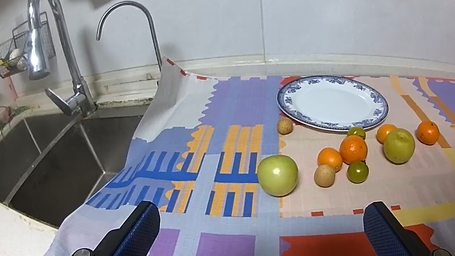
If I poke the blue-rimmed white plate at (332, 103) on its right side, will it slide toward the centre of the photo? Return JSON.
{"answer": "yes"}
Which vertical edge of the picture, left or right, is furthest from the small brown round fruit at (325, 174)? Return JSON.
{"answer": "left"}
